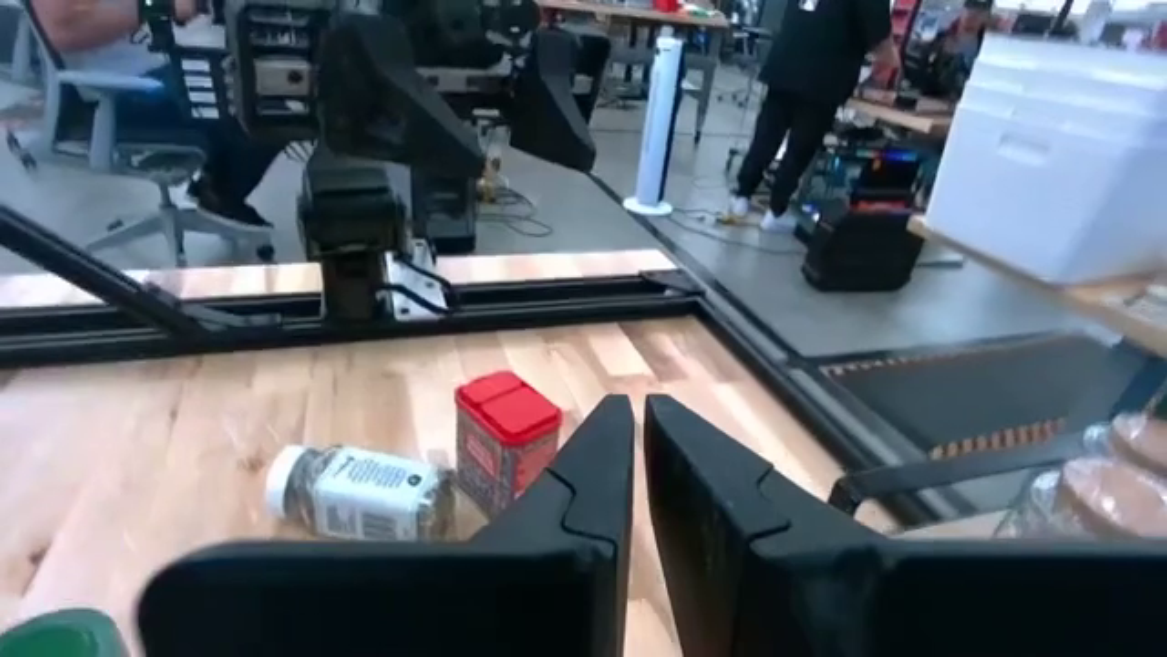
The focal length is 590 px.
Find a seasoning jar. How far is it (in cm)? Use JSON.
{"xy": [358, 493], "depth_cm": 35.0}
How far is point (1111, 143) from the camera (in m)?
0.806
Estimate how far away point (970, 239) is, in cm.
102.1
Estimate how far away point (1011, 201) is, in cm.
94.3
